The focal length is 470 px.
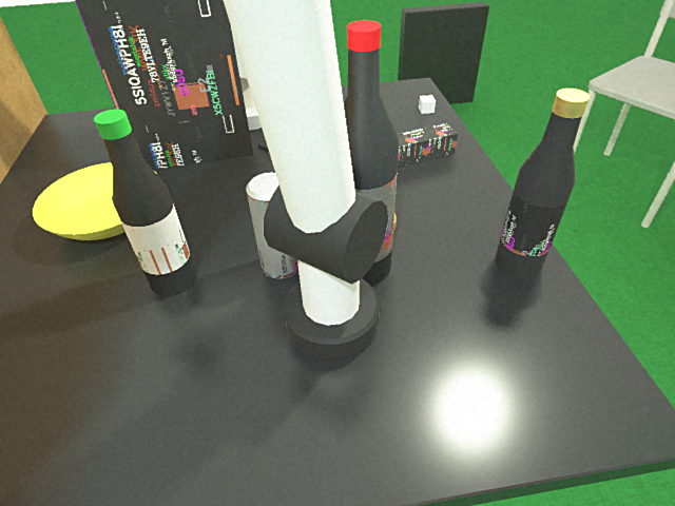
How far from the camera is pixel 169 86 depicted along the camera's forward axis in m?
0.726

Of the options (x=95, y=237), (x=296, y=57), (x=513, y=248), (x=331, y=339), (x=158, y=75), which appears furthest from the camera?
(x=158, y=75)

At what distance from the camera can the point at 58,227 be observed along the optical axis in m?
0.673

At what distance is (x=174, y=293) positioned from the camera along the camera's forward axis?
59.3 cm

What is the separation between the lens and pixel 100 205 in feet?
2.409

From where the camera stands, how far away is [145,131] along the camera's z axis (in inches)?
30.08

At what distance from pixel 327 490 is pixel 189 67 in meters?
0.616

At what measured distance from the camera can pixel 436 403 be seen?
18.75 inches

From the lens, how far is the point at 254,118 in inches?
34.79

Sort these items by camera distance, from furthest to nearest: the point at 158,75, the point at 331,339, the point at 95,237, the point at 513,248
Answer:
1. the point at 158,75
2. the point at 95,237
3. the point at 513,248
4. the point at 331,339

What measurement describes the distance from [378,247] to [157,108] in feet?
1.586

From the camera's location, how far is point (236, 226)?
27.27 inches

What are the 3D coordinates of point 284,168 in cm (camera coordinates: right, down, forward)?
(-4.1, -6.6, 36.3)

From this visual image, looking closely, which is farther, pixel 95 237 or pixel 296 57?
pixel 95 237

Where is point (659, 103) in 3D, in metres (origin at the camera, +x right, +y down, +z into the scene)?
(1.125, -0.521, 1.635)

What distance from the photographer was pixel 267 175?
54.8cm

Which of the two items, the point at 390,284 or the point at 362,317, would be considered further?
the point at 390,284

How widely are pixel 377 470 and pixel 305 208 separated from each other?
0.248 meters

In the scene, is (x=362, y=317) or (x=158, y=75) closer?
(x=362, y=317)

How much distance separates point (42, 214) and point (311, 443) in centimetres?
51.2

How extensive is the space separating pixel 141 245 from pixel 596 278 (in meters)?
1.610

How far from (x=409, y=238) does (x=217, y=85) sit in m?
0.389

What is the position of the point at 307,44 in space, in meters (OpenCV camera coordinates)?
(-0.018, -0.127, 0.285)
